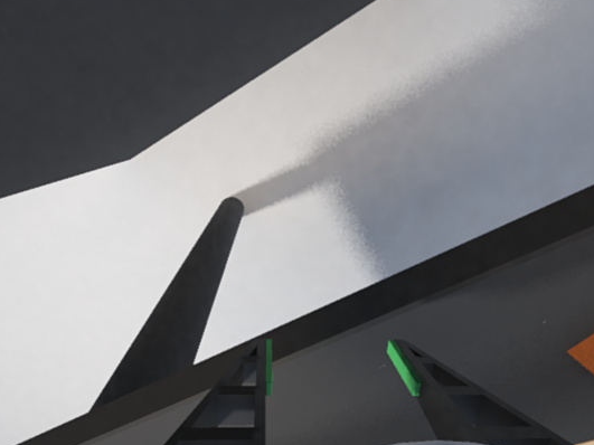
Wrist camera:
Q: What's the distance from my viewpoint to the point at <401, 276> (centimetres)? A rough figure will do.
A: About 16 centimetres
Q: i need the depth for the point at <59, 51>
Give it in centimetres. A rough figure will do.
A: About 19 centimetres
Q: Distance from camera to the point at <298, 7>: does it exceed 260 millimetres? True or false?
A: True
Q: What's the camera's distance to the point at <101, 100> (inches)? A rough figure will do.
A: About 12 inches
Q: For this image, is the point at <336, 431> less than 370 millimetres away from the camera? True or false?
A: True
